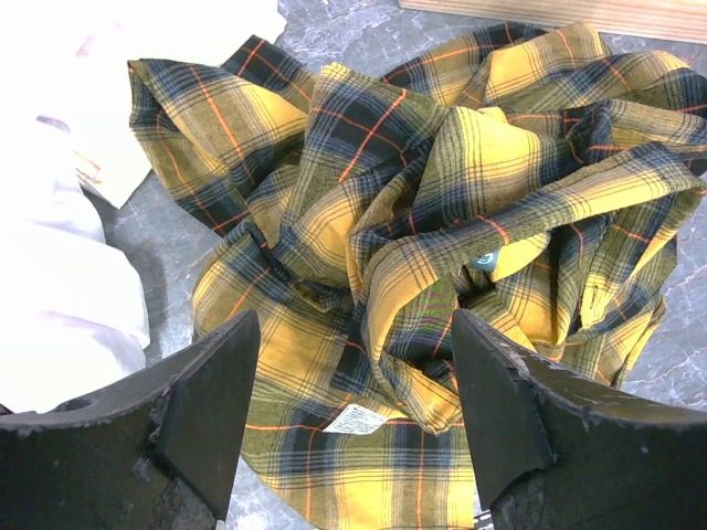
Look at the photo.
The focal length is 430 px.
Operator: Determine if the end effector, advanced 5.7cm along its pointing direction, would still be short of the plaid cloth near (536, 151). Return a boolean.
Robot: true
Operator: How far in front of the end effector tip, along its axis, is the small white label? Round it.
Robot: 3cm
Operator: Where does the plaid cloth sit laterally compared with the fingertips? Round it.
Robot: right 11cm
